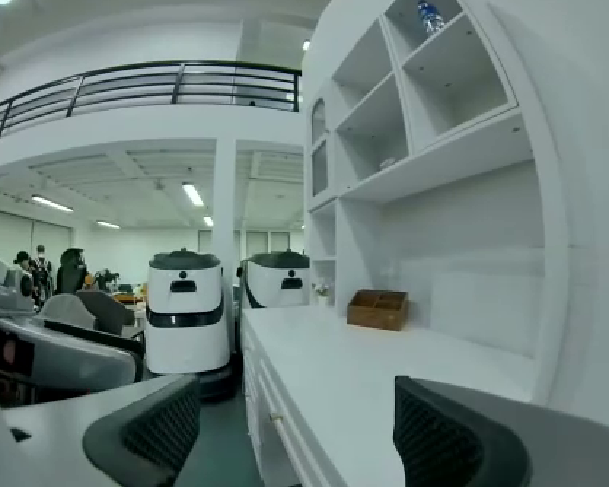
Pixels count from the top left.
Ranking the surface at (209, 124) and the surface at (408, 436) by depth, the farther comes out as the surface at (209, 124).
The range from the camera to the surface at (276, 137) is 7.8 ft.
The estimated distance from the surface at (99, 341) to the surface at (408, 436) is 0.8 ft.
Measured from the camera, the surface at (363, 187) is 2.6 ft away.
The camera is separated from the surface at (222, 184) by 7.2 ft.
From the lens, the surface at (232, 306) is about 6.4 ft away.
